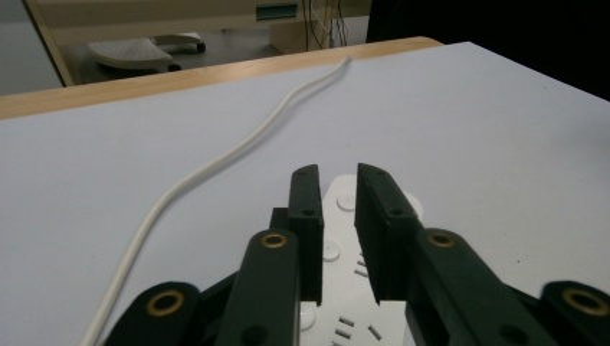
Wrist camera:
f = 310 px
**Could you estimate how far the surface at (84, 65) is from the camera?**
It's 61.9 inches away.

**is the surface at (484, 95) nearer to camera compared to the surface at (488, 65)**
Yes.

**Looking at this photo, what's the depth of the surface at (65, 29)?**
The depth is 42.4 inches.

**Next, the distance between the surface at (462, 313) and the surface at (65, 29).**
Around 56.6 inches.

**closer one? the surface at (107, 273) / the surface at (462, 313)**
The surface at (462, 313).

